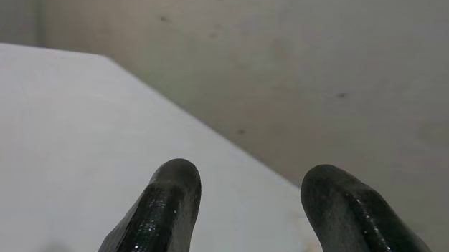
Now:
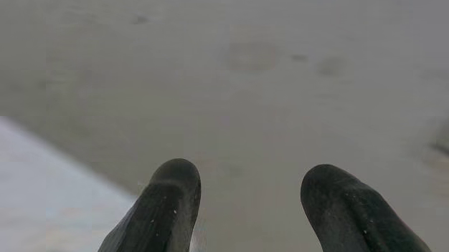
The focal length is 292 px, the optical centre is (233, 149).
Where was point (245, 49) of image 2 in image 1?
out of view
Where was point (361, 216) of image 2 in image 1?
on the gripper
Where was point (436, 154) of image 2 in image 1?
out of view
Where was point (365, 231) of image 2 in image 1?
on the gripper
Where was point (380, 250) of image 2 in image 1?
on the gripper
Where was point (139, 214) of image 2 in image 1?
on the gripper
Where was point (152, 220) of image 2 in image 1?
on the gripper
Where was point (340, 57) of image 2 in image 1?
out of view
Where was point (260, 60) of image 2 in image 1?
out of view
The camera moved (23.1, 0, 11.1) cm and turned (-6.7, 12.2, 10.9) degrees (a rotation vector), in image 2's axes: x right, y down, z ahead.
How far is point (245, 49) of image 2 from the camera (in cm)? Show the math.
Match in image 1: out of view, so can't triangulate
Estimated depth: about 37.2 cm
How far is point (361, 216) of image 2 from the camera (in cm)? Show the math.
Match in image 1: it moves with the camera, so can't triangulate
Estimated depth: about 6.8 cm
